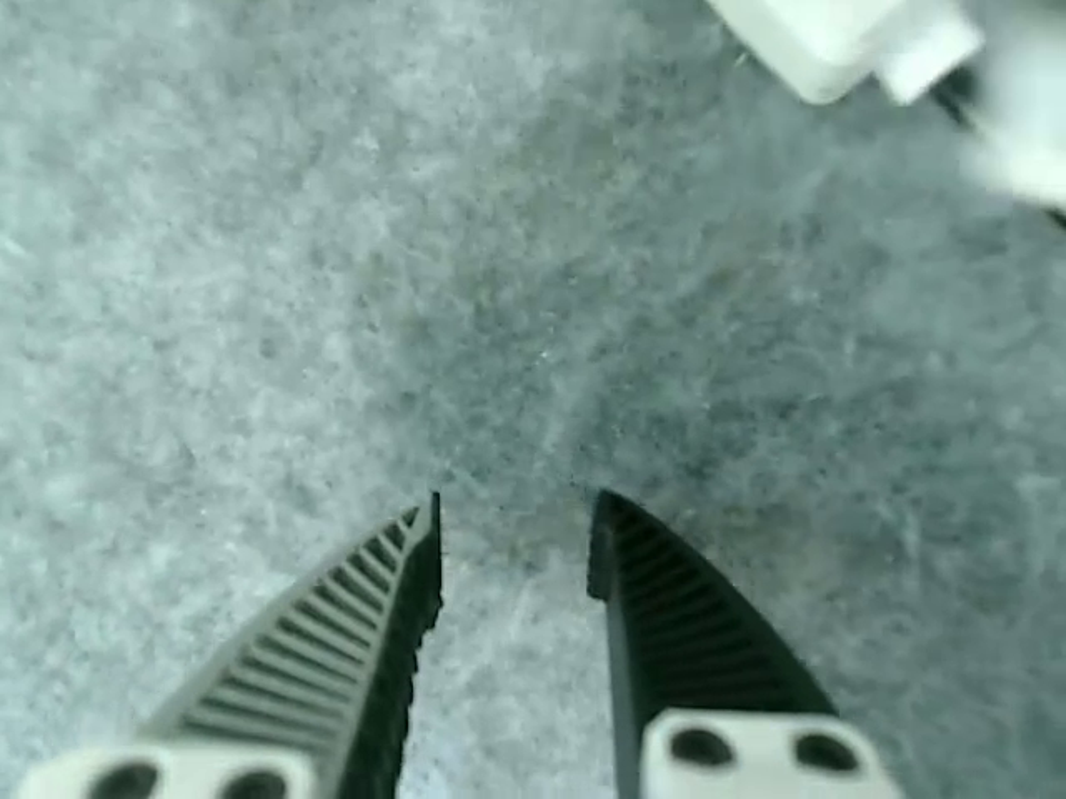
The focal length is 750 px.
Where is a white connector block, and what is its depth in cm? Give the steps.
Position in the image: (823, 45)
Edge pixels: (753, 52), (975, 52)
Apparent size = 975 − 753 = 222 px
Real size ≈ 3.0 cm
Depth = focal length × real size / apparent size = 750 × 3.0 / 222 = 10.1 cm
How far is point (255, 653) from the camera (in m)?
0.089
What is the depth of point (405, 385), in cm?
13.3
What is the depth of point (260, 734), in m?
0.077
